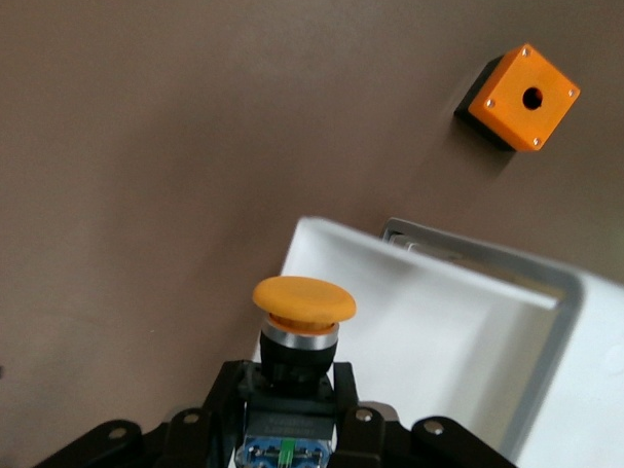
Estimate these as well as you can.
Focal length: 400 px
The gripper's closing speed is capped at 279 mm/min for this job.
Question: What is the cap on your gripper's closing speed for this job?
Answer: 279 mm/min

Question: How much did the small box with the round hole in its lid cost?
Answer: I can't tell its cost from the photo.

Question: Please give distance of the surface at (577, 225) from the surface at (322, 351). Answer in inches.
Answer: 18 inches

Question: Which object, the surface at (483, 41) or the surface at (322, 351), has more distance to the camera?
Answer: the surface at (483, 41)

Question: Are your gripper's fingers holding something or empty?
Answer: Holding something

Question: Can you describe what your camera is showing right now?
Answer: A black gripper holds a push button with a yellow-orange mushroom-shaped cap over a brown surface, with a white container and an orange and black box with a round hole nearby.

